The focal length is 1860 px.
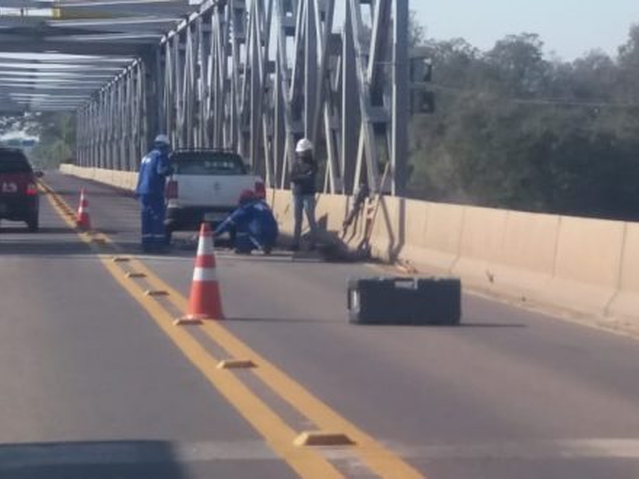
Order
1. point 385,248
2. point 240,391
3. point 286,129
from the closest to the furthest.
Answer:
point 240,391
point 385,248
point 286,129

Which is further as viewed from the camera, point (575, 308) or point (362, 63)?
point (362, 63)

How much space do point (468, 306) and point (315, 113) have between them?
18.5m

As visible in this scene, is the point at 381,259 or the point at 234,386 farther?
the point at 381,259

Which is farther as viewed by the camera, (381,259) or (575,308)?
(381,259)

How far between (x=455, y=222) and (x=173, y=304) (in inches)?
232

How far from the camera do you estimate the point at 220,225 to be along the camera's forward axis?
29.1 metres

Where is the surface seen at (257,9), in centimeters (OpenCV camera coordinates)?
(-157, -584, 4728)

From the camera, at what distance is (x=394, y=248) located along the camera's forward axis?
26421 mm

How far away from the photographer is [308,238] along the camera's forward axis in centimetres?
3119

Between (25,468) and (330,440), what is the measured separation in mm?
1631

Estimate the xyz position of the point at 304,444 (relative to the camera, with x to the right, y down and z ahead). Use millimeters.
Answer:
(-79, 1060, 9602)

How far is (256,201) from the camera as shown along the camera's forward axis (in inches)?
1111

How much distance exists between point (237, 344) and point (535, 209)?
43.4 metres

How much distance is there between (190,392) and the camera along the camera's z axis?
463 inches

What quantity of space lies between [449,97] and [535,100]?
4101 mm

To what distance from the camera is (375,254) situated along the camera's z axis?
27.4m

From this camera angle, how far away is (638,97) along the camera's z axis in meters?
69.4

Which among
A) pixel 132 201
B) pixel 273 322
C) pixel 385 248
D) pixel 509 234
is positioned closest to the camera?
pixel 273 322

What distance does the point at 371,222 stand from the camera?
28.2 m

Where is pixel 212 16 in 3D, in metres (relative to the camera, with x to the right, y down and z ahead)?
(-3.39, -7.09, 59.22)

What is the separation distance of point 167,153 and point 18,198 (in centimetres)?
733

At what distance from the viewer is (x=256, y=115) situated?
4825 centimetres
